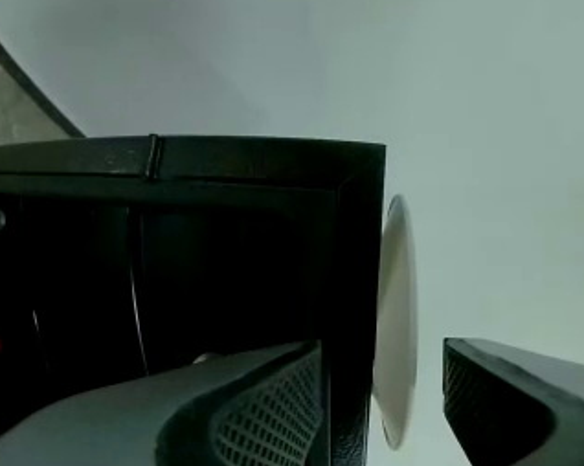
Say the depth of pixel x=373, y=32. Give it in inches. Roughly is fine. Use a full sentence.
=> In this image, the depth of pixel x=373, y=32 is roughly 16 inches.
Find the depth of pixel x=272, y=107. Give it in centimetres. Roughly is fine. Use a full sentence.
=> The camera is separated from pixel x=272, y=107 by 66 centimetres.
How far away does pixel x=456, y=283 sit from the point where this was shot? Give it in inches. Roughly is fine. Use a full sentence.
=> Measured from the camera, pixel x=456, y=283 is 29 inches away.
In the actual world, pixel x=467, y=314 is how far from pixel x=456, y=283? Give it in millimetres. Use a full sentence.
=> The straight-line distance between pixel x=467, y=314 and pixel x=456, y=283 is 105 millimetres.
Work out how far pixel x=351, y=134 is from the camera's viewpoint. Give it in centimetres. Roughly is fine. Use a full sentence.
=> Pixel x=351, y=134 appears at a camera distance of 69 centimetres.
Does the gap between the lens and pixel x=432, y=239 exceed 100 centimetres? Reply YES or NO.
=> NO.
